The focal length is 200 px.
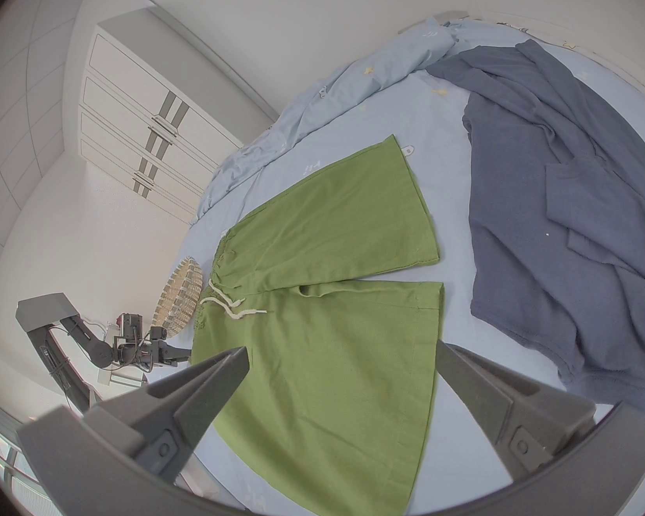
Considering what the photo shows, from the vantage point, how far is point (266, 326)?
0.286 m

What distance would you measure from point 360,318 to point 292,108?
0.832 metres

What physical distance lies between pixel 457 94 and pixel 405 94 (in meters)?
0.142

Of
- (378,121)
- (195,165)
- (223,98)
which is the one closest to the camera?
(378,121)

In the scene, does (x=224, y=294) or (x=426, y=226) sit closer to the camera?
(x=426, y=226)

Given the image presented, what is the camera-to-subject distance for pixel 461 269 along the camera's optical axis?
16.8 centimetres

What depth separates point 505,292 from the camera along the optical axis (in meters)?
0.126

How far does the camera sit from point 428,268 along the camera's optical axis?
19.0 cm

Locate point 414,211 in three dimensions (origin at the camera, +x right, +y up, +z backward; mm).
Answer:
(110, 56, -225)

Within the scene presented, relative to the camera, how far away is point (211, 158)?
135.4 cm

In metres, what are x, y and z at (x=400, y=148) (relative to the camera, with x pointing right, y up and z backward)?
(0.129, 0.182, -0.294)

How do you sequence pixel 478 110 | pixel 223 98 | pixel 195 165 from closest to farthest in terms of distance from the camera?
1. pixel 478 110
2. pixel 223 98
3. pixel 195 165

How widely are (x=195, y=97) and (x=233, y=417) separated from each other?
5.235 ft

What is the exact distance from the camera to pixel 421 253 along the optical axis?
0.195 meters

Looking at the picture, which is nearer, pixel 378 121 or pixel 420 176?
pixel 420 176

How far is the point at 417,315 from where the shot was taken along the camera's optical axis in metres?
0.169

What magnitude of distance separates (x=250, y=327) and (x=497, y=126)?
1.503ft

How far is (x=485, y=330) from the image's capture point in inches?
5.25

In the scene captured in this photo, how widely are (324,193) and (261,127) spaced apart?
146.6 centimetres

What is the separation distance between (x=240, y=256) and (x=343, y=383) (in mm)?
352

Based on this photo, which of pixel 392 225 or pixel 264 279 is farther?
pixel 264 279

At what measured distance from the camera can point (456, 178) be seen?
20.9cm

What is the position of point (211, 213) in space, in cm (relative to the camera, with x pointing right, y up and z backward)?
(-58.8, 22.9, -97.9)
